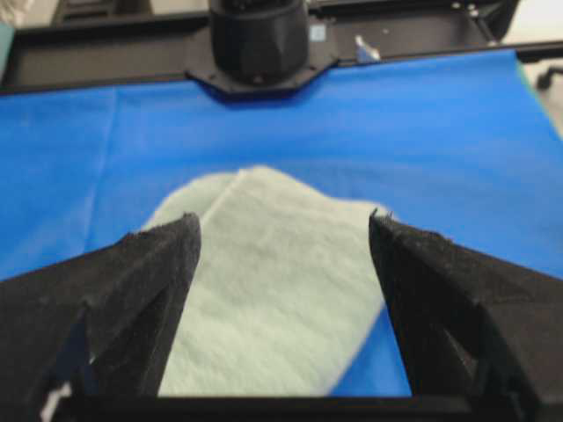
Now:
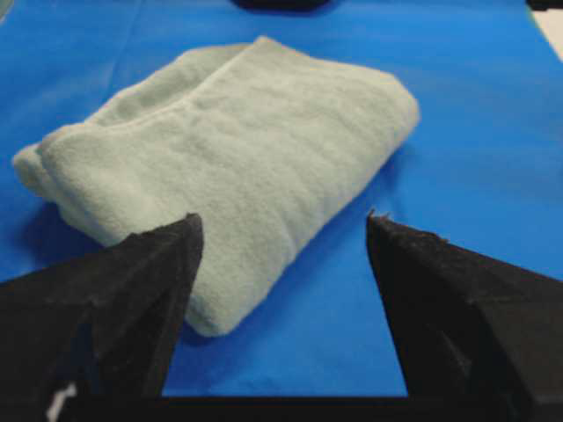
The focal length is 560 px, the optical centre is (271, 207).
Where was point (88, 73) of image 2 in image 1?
[60, 211]
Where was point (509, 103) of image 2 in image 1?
[509, 204]
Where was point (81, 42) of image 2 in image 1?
[50, 169]
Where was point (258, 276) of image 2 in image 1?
out of view
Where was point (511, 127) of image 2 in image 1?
[513, 237]
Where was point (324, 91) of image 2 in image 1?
[309, 241]
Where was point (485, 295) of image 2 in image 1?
on the gripper
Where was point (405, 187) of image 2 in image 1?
hidden
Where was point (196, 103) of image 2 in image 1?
hidden
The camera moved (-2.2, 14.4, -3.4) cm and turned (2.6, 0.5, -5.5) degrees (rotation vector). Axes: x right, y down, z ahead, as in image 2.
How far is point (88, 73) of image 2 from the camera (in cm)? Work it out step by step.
Match in image 1: (60, 211)
Lens distortion: small
Corrected for the turn = (60, 211) rotated by (-2.6, -0.5, 5.5) degrees = (54, 216)
Shift in y = 216 - 73 = 143 px
Pixels from centre = 216 - 207 = 9 px
Depth = (focal length × move down - pixels from centre × move ahead) / shift = (560 × 14.4 - 9 × (-3.4)) / 143 = (8064 - (-30.6)) / 143 = 8094.6 / 143 = 56.6 cm
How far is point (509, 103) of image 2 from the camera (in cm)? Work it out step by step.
Match in image 1: (509, 204)
Lens distortion: small
Corrected for the turn = (509, 204) rotated by (-2.6, -0.5, 5.5) degrees = (502, 252)
Shift in y = 252 - 103 = 149 px
Pixels from centre = 252 - 207 = 45 px
Depth = (focal length × move down - pixels from centre × move ahead) / shift = (560 × 14.4 - 45 × (-3.4)) / 149 = (8064 - (-153)) / 149 = 8217 / 149 = 55.1 cm
